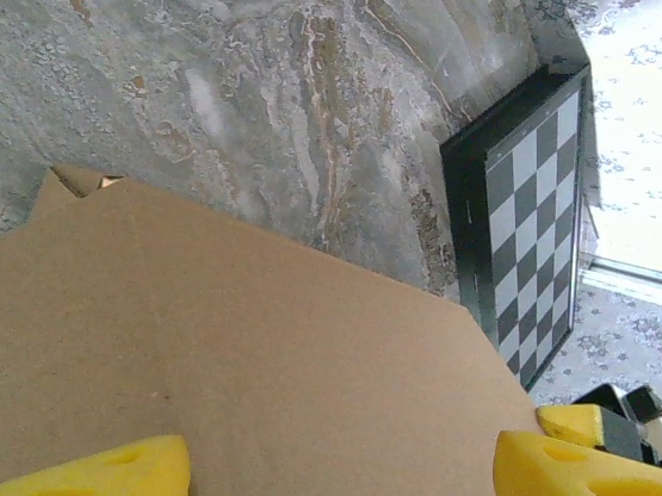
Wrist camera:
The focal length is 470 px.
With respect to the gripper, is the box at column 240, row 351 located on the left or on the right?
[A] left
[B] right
A
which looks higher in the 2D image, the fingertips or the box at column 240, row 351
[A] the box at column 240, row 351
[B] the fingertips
A
